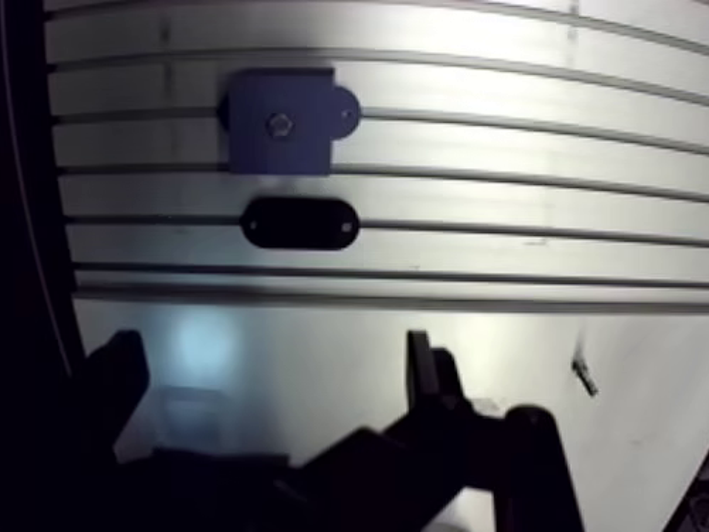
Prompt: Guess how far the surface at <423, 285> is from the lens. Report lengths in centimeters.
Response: Roughly 51.4 centimeters.

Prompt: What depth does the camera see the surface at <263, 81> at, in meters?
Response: Roughly 0.367 meters.

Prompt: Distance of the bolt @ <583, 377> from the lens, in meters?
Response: Roughly 0.520 meters.

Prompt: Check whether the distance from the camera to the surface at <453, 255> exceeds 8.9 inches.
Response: Yep.

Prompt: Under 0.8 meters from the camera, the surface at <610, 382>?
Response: Yep.

